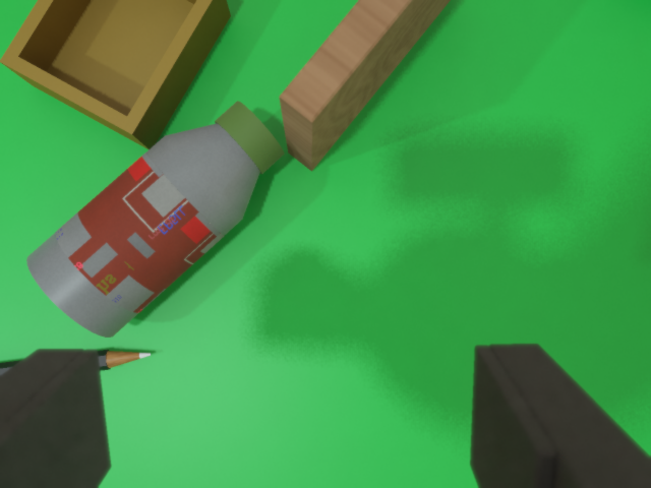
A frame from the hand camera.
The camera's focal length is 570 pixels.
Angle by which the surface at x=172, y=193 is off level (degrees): 6
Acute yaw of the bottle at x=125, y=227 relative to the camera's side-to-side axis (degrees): 43
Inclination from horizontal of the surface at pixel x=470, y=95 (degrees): 0
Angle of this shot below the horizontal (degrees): 85
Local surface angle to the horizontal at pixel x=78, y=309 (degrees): 28
